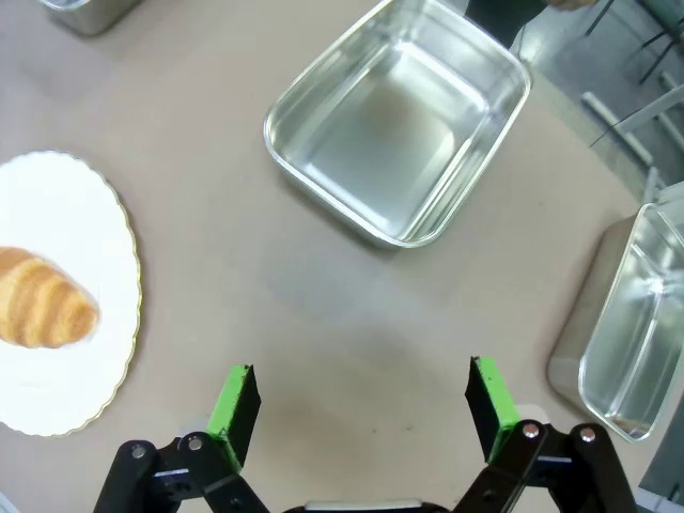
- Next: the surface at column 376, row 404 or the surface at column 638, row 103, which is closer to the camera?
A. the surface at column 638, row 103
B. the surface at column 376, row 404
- B
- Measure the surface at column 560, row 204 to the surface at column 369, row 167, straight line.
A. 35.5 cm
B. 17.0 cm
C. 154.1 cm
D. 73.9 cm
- B
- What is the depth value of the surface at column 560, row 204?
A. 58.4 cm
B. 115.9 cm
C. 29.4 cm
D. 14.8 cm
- C
